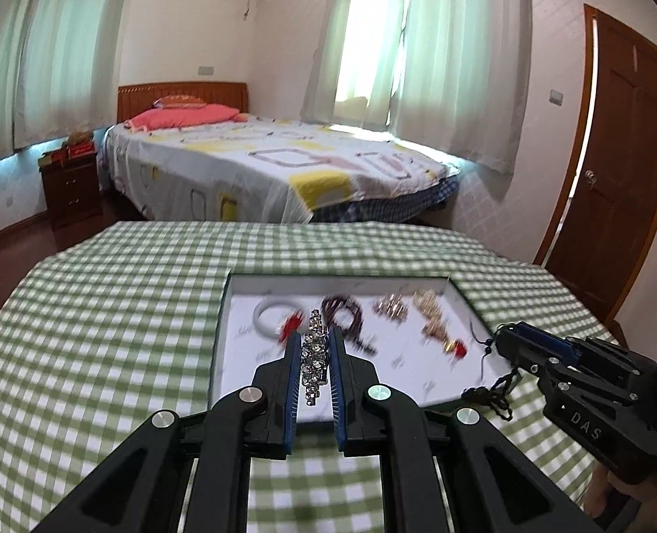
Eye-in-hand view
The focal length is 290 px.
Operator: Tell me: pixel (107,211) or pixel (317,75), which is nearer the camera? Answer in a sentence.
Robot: That would be pixel (107,211).
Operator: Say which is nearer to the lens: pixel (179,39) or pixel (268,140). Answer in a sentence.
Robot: Pixel (268,140) is closer.
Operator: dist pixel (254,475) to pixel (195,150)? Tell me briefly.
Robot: approx 960 millimeters
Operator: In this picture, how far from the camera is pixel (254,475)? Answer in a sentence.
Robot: The camera is 182 millimeters from pixel (254,475).
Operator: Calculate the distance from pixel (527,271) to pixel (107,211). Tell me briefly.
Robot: Looks like 2386 millimeters.
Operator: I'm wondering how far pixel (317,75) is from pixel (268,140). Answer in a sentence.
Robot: The distance is about 1225 millimeters.
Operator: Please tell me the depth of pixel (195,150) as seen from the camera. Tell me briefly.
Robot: Around 849 millimeters.
